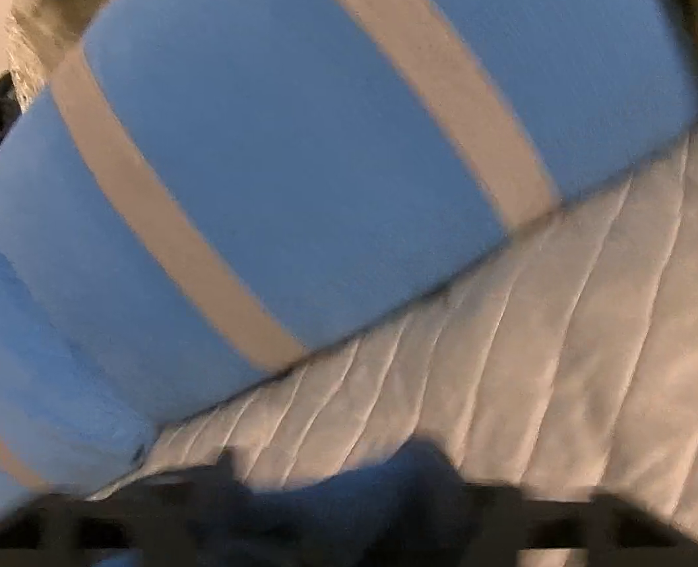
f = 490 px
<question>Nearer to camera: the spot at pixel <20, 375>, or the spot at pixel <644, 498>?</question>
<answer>The spot at pixel <644, 498></answer>
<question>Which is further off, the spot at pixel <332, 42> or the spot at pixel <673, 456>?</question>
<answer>The spot at pixel <332, 42></answer>
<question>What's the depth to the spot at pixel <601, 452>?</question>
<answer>0.198 m</answer>
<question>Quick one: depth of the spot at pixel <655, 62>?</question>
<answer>0.243 m</answer>
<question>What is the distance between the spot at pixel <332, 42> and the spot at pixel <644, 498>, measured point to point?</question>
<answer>0.280 m</answer>
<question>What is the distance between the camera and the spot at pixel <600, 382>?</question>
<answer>0.215 m</answer>
